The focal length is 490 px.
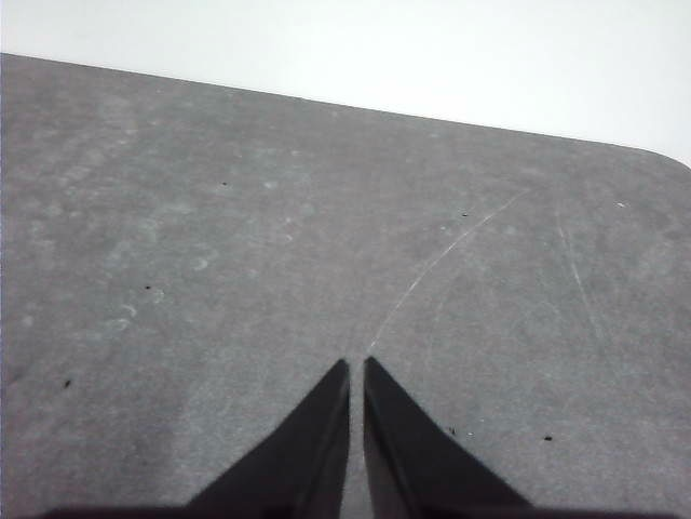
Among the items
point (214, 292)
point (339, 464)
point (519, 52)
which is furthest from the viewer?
point (519, 52)

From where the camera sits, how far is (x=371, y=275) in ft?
1.198

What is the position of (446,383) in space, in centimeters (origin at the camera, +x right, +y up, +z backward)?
(5.4, -7.4, -28.7)

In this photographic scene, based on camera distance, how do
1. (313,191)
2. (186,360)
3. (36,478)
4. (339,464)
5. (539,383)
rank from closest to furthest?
1. (339,464)
2. (36,478)
3. (186,360)
4. (539,383)
5. (313,191)

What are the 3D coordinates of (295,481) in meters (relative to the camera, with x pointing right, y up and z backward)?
(-0.009, -0.033, -0.072)

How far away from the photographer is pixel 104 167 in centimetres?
43.6

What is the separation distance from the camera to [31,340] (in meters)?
0.263

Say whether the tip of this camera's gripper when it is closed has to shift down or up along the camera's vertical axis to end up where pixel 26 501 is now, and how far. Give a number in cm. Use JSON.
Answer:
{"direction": "down", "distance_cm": 6.8}

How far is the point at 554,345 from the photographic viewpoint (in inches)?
13.04

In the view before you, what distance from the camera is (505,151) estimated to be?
643mm

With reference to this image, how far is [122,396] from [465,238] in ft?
0.984

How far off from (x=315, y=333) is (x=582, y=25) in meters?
0.544

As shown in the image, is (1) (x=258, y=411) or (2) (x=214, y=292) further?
(2) (x=214, y=292)

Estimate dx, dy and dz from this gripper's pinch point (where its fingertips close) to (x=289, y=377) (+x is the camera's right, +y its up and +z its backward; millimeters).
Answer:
(-37, -37, -147)

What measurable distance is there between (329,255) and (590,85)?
1.581 feet

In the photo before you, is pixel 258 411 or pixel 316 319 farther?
pixel 316 319

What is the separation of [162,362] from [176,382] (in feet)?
0.055

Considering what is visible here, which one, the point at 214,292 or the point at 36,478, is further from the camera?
the point at 214,292

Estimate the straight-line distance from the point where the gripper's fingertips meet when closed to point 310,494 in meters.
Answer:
0.051

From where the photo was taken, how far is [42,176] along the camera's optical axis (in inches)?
15.97

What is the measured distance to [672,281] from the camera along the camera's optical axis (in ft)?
1.411

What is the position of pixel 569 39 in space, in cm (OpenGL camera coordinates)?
(27.0, 27.4, -61.4)

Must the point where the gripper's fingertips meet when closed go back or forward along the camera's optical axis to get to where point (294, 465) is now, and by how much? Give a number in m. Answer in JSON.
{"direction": "back", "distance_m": 0.047}

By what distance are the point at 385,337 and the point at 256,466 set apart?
23.8 centimetres

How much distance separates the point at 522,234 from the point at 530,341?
0.503ft

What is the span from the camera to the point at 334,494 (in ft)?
0.317

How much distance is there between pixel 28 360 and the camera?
251 mm
